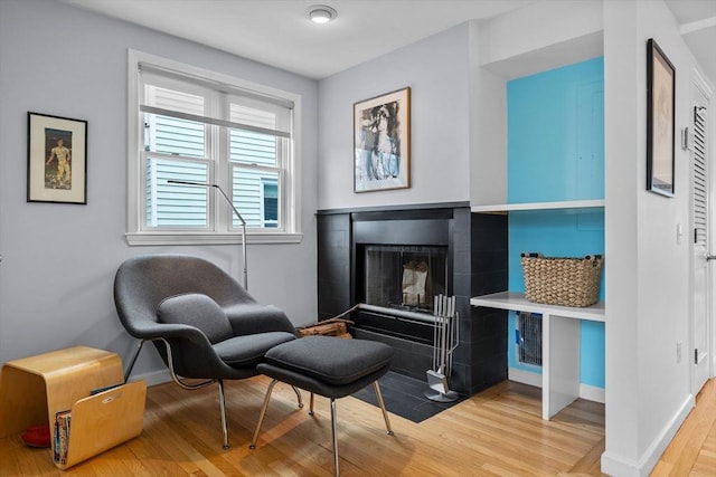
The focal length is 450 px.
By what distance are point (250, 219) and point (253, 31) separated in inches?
54.8

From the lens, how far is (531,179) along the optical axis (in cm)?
312

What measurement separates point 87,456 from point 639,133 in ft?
9.43

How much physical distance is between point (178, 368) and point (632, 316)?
87.2 inches

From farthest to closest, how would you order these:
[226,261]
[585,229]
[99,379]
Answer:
[226,261], [585,229], [99,379]

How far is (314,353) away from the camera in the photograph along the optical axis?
6.92ft

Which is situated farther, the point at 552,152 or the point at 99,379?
the point at 552,152

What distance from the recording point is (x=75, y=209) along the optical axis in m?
2.74

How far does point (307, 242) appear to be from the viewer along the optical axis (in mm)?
3986

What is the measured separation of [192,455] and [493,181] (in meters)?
2.46

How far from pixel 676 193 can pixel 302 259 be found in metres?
2.73

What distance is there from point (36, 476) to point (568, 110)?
350 cm

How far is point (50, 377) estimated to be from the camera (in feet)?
6.96

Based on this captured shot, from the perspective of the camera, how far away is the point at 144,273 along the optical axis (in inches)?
106

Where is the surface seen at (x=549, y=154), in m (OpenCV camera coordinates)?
(1.30, -0.57, 3.03)

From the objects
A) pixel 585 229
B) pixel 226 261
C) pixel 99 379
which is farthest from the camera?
pixel 226 261

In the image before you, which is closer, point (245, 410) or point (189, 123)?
point (245, 410)

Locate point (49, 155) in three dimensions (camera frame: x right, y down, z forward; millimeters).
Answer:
(-1820, -489, 2633)

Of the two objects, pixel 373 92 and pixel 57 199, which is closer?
pixel 57 199

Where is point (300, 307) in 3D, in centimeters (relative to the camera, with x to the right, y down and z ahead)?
(-51, 61, 392)

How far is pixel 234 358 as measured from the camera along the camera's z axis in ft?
7.59

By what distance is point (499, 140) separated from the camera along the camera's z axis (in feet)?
10.4

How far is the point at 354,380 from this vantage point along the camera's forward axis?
203 cm
